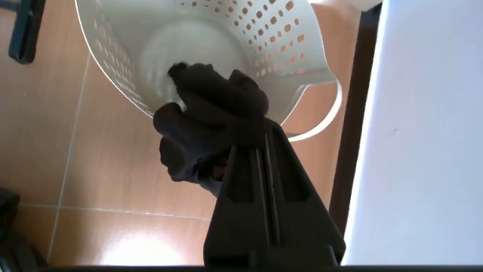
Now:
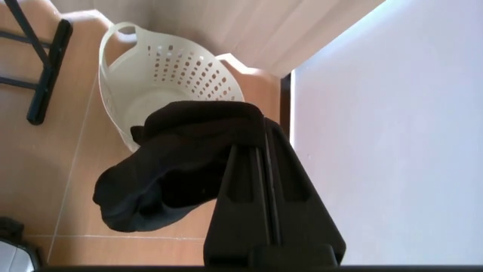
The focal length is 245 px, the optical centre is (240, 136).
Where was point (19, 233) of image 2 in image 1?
[14, 206]
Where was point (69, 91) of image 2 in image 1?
[65, 15]
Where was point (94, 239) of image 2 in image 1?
[106, 214]
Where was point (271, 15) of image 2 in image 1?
out of view
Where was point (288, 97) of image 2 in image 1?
[371, 39]
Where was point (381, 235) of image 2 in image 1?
out of view
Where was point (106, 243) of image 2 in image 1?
[120, 219]
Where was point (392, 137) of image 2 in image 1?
out of view
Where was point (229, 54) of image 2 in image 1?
out of view
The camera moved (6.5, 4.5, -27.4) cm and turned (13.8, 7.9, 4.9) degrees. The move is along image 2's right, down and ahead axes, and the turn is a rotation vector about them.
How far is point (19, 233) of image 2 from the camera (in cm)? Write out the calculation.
Same point in image 1: (14, 206)
Lens distortion: small
With the camera's turn undone = (14, 206) rotated by (-13.8, -7.9, -4.9) degrees = (-84, 324)
Shift in x = -84 - 19 = -103 px
Pixels from centre = -84 - 240 = -324 px
Depth = (focal length * move right - pixels from centre * move ahead) / shift = (245 * 6.5 - (-324) * (-27.4)) / (-103) = (1592.5 - 8877.6) / (-103) = -7285.1 / (-103) = 70.7 cm
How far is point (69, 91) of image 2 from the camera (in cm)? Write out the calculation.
Same point in image 1: (65, 15)
Lens distortion: small
With the camera's turn undone = (65, 15) rotated by (-13.8, -7.9, -4.9) degrees = (18, 89)
Shift in x = 18 - 69 = -51 px
Pixels from centre = 18 - 240 = -222 px
Depth = (focal length * move right - pixels from centre * move ahead) / shift = (245 * 6.5 - (-222) * (-27.4)) / (-51) = (1592.5 - 6082.8) / (-51) = -4490.3 / (-51) = 88.0 cm
